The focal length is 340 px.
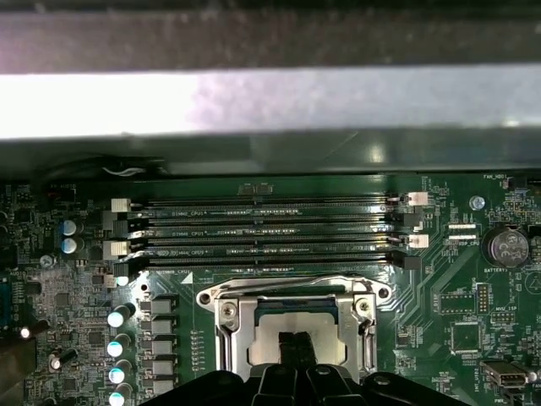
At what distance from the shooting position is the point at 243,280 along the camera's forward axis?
175mm

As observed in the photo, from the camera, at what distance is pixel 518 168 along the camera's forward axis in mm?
174

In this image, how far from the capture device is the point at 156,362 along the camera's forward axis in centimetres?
16.9

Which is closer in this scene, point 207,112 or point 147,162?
point 207,112

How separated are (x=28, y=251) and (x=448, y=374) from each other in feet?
0.764

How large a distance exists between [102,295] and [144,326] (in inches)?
1.07

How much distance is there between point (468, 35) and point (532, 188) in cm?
19.7

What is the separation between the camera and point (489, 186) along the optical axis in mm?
178

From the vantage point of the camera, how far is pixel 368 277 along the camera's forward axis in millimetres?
176

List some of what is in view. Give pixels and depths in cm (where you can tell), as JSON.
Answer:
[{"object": "thin wire locking lever", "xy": [297, 282]}, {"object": "cpu cover", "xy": [230, 338], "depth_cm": 17.1}]

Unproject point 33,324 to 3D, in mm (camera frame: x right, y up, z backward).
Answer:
(-119, -59, -167)

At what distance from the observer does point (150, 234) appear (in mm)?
172

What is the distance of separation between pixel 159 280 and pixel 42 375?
0.079 meters

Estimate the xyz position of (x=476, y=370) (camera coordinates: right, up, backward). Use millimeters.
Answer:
(112, -88, -179)

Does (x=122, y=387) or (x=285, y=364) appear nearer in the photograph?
(x=285, y=364)

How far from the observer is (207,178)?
0.577 feet

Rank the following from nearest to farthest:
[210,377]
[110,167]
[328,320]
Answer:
[210,377]
[110,167]
[328,320]

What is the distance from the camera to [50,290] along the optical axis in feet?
0.570
